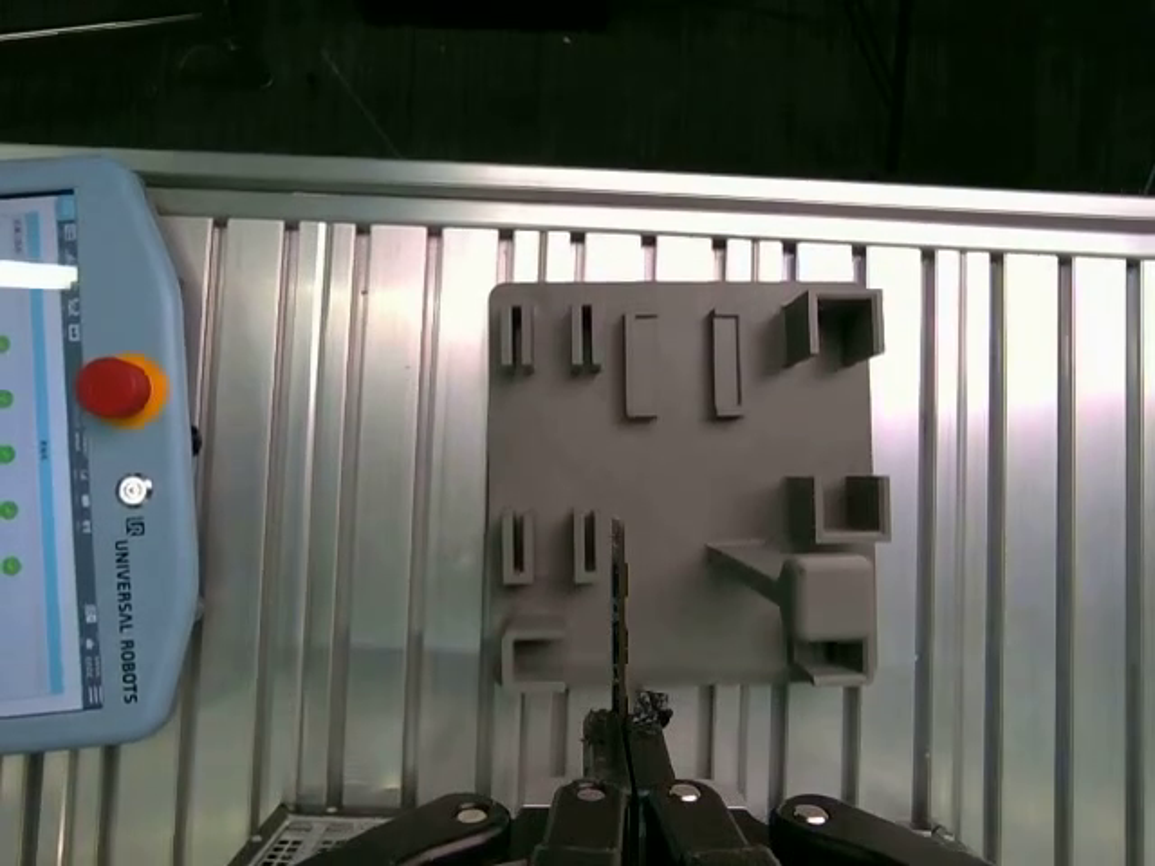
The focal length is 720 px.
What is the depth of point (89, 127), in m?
1.168
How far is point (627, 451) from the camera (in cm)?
38.3
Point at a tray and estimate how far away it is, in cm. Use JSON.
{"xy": [720, 489], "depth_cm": 38.3}
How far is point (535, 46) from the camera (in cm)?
119.3
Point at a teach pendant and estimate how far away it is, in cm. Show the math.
Location: (82, 451)
Endpoints: (100, 157), (100, 746)
Size in pixels = 746 - 157 = 589 px
Actual size ≈ 29.1 cm
Depth = focal length · actual size / size in pixels = 720 · 29.1 / 589 = 35.6 cm
